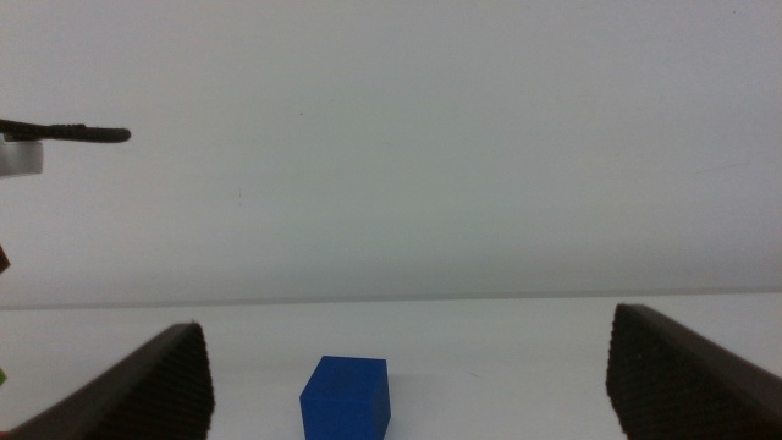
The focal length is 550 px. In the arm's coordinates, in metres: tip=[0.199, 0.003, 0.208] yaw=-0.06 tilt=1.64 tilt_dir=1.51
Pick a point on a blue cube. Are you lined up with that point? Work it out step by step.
Blue cube: at (346, 402)
Where the gripper would land if it went straight down: below the picture
Error right in the picture ≈ -0.042 m
Error up in the picture ≈ 0.219 m
Picture right, in the arm's axes = (cos(yaw), sin(yaw)) = (cos(-0.06), sin(-0.06)) = (0.998, -0.060)
Picture up, in the arm's axes = (-sin(yaw), cos(yaw)) = (0.060, 0.998)
Move = error right × picture right + error up × picture up = -0.042 × (0.998, -0.060) + 0.219 × (0.060, 0.998) = (-0.029, 0.221) m
Goal = tip + move = (0.199, 0.003) + (-0.029, 0.221) = (0.170, 0.224) m
Distance to move = √((-0.029)² + 0.221²) = 0.223 m
Lined up (within 0.02 m)? 0.223 ≥ 0.02, so no
